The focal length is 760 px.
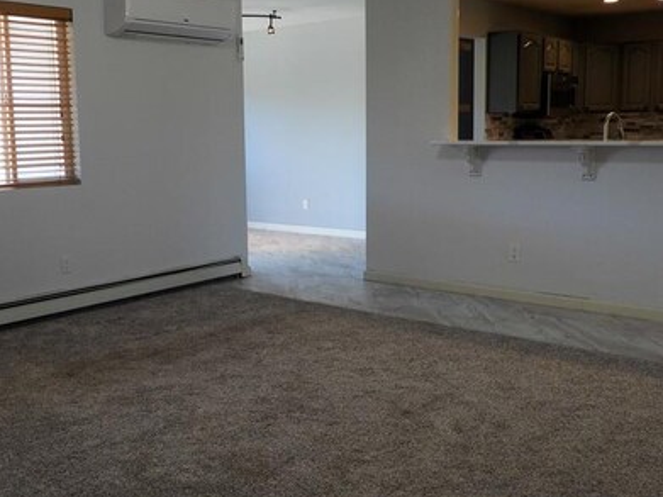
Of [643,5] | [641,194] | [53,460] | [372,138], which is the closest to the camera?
[53,460]

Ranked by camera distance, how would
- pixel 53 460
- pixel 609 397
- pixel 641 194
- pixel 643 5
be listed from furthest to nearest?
pixel 643 5 → pixel 641 194 → pixel 609 397 → pixel 53 460

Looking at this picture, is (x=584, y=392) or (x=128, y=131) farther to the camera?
(x=128, y=131)

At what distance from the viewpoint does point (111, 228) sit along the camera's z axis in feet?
17.0

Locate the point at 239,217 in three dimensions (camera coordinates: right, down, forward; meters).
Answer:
(-0.76, -0.25, 6.18)

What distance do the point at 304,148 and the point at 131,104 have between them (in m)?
3.49

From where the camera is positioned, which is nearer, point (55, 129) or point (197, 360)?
point (197, 360)

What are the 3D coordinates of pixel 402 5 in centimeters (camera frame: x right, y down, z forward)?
(52, -177, 551)

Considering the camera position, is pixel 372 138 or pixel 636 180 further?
pixel 372 138

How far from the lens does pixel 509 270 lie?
5.39 meters

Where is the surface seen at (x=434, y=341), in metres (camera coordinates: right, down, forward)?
(0.57, 0.52, 4.27)

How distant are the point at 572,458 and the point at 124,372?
7.00 ft

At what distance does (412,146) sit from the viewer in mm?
5619

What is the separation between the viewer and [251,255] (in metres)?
7.24

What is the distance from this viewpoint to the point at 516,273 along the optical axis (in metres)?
5.36

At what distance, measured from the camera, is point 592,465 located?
9.07 feet

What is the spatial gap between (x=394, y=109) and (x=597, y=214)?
5.37 ft

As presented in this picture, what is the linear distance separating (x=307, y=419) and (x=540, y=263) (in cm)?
266

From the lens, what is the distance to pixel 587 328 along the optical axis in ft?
15.2

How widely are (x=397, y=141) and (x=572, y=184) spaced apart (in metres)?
1.31

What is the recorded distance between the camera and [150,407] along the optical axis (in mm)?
3287

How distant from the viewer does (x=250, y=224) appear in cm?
921

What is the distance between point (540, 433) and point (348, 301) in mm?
2412
